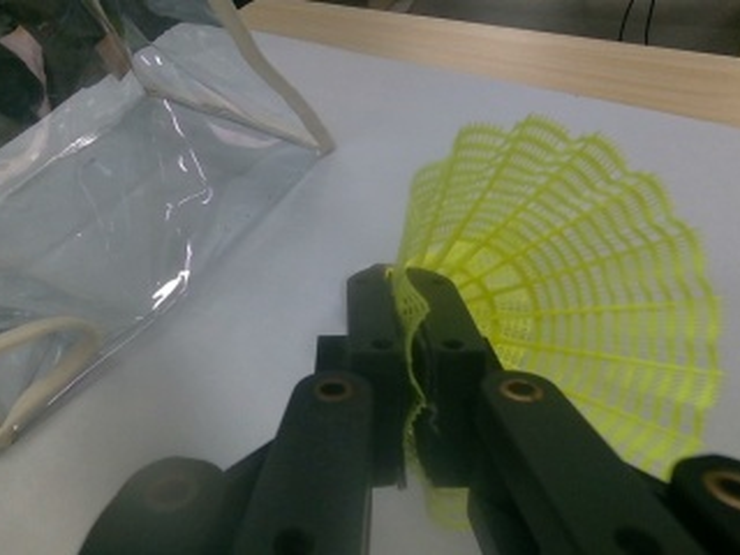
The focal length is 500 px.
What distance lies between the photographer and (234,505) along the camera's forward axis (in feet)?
0.19

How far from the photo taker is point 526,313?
176 mm

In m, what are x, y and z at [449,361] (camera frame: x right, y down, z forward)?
(0.013, 0.013, 0.080)

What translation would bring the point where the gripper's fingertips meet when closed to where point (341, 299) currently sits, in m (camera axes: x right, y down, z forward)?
(-0.019, 0.002, 0.135)

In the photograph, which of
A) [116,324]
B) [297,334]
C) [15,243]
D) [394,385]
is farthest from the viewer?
[15,243]

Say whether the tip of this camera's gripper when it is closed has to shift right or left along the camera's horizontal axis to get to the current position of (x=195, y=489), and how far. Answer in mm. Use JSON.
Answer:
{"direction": "left", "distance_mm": 24}

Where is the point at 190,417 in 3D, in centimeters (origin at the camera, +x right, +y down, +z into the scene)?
(-8.0, 6.3, 22.1)

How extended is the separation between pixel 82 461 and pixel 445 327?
20.4 centimetres

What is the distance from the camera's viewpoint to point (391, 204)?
0.28 m

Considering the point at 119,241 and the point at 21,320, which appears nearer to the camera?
the point at 21,320

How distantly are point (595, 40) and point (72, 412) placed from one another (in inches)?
16.68

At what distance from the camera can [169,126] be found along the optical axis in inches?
14.65

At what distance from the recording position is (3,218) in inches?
13.34

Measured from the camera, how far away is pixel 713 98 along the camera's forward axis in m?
0.32

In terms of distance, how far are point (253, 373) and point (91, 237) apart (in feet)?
0.53

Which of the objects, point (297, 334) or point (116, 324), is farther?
point (116, 324)

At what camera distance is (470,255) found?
0.583 ft

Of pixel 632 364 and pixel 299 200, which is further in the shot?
pixel 299 200

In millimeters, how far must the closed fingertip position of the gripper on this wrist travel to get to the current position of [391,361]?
31

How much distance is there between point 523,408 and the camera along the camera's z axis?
0.07 meters

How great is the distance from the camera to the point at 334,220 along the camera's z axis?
11.11 inches

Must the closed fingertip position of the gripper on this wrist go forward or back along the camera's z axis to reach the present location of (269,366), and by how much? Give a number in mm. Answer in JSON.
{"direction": "forward", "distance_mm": 118}

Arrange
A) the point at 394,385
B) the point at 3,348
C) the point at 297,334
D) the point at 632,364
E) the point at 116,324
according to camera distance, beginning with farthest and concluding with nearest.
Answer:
the point at 116,324, the point at 297,334, the point at 3,348, the point at 632,364, the point at 394,385

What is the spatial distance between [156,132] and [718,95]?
1.257ft

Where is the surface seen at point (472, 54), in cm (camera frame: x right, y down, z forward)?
(8.1, -17.7, 40.0)

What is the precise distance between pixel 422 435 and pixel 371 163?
0.800 ft

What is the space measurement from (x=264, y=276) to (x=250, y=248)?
23mm
